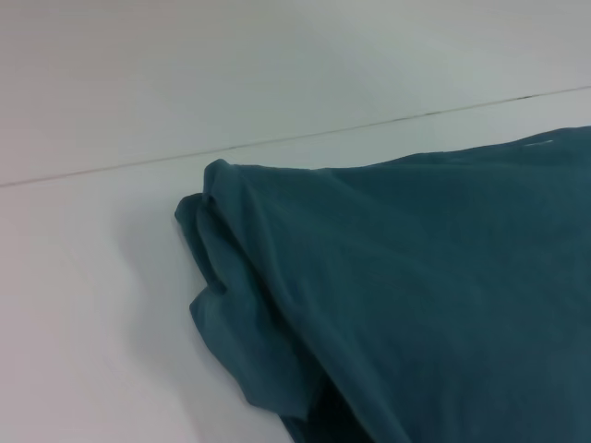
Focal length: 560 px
(1) Depth reading at the point at column 334, row 53?
Solution: 52.6 centimetres or so.
(2) How much distance separates the camera from the point at column 230, row 357?
Solution: Estimated at 24.2 centimetres.
(3) Estimate how far from the lens the point at column 25, row 183 is.
Solution: I'd say 33.0 centimetres.
(4) Determine the distance from the point at column 25, row 183 to the point at column 334, row 53.
Solution: approx 30.9 centimetres
(5) Which is nearer to us in this shot, the point at column 304, row 186 or the point at column 454, row 41?
Solution: Closer: the point at column 304, row 186
(6) How far back from the lens is the point at column 533, row 48?
Solution: Approximately 61.1 centimetres.
